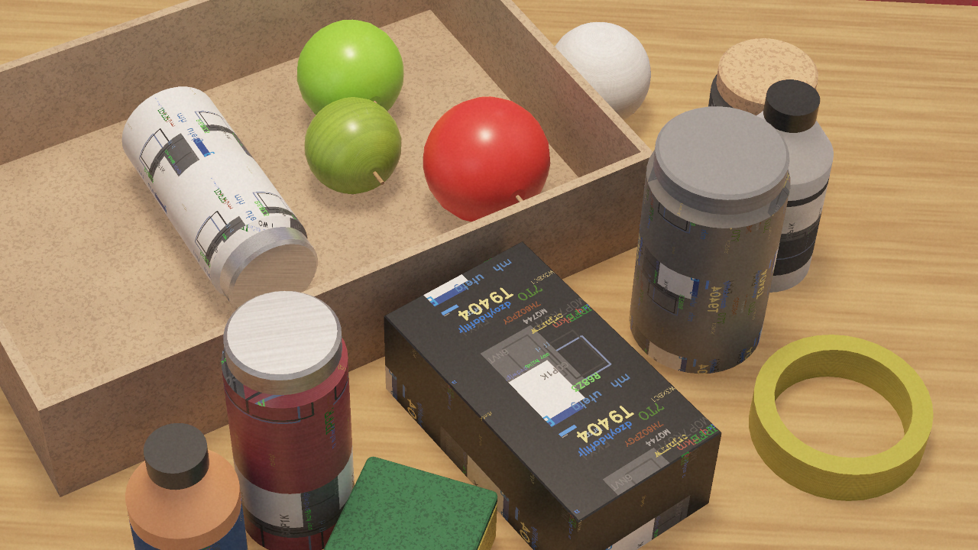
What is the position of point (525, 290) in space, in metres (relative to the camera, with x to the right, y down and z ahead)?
(0.020, 0.009, 1.036)

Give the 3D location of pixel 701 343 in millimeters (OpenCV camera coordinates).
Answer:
(119, 38, 1054)

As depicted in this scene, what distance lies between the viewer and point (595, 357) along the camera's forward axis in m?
1.005

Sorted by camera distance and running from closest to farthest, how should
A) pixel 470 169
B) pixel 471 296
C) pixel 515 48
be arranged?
pixel 471 296
pixel 470 169
pixel 515 48

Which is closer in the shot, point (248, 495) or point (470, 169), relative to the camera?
point (248, 495)

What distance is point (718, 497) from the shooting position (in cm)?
102.3

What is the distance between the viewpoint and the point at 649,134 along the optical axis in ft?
3.987

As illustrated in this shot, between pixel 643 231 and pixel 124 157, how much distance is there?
0.354 metres

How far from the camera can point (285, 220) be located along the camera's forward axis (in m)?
1.076

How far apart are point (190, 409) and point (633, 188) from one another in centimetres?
28.9

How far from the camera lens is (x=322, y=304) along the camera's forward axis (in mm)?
911

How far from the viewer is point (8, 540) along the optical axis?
0.994 m

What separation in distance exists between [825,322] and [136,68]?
0.456m

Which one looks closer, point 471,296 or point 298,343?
point 298,343

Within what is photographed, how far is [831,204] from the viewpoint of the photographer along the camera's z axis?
1176mm

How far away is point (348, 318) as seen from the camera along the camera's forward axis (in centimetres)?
104.4

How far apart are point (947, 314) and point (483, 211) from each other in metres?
0.282
